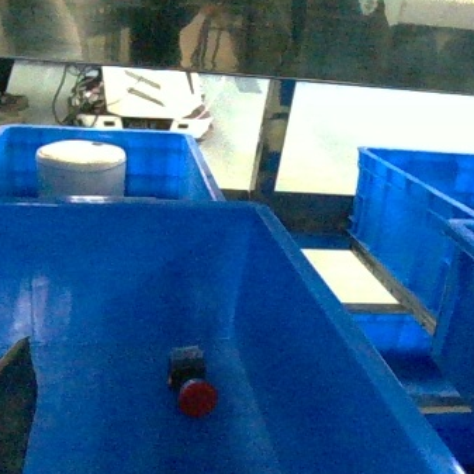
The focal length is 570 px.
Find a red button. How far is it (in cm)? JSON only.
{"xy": [190, 384], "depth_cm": 53.4}
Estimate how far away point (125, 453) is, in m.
0.504
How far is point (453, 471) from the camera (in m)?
0.283
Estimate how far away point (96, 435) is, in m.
0.521
